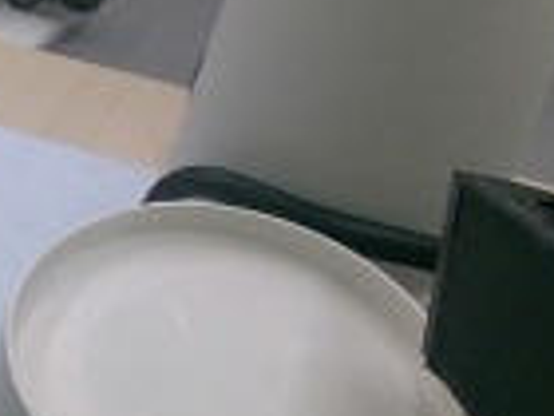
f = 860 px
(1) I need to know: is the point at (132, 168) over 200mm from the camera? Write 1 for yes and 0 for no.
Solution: 1
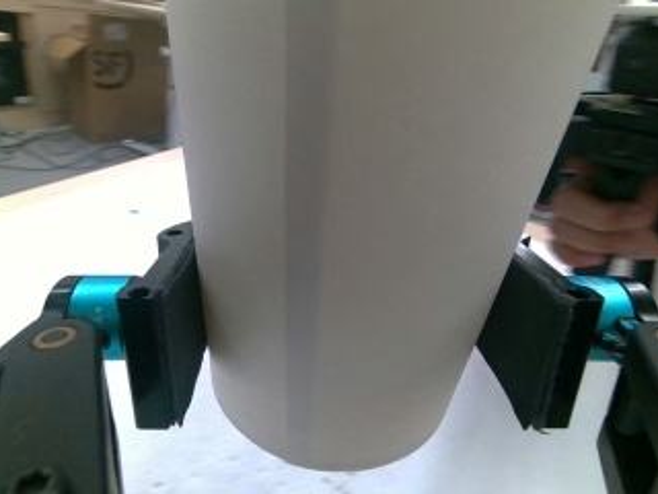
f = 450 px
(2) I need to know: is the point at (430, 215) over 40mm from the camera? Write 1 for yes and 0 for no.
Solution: 1
